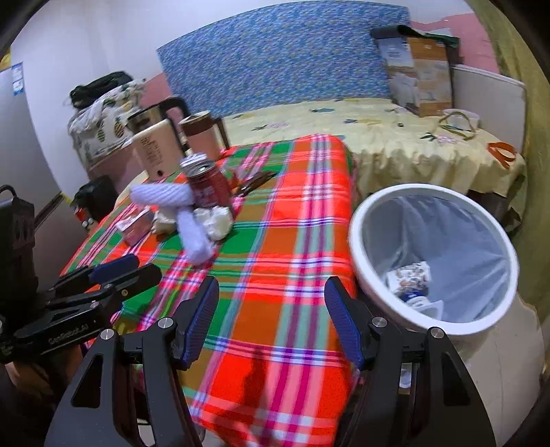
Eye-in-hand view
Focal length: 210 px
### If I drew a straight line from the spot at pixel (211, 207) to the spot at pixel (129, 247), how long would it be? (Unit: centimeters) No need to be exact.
19

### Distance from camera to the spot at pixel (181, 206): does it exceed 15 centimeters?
yes

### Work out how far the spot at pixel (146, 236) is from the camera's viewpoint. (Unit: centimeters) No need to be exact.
33

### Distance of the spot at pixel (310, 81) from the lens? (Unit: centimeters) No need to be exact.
120

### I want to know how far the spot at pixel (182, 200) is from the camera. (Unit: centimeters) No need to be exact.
29

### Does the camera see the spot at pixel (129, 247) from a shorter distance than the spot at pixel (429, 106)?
yes

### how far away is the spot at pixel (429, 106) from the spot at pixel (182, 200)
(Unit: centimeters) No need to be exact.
134

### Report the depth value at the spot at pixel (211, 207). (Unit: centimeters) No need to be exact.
28

